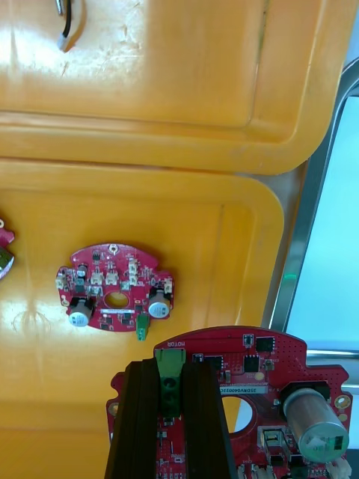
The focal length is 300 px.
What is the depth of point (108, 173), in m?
0.14
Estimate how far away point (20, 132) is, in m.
0.14
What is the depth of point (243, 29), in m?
0.18
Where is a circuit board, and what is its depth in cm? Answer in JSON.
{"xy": [89, 290], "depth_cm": 22.9}
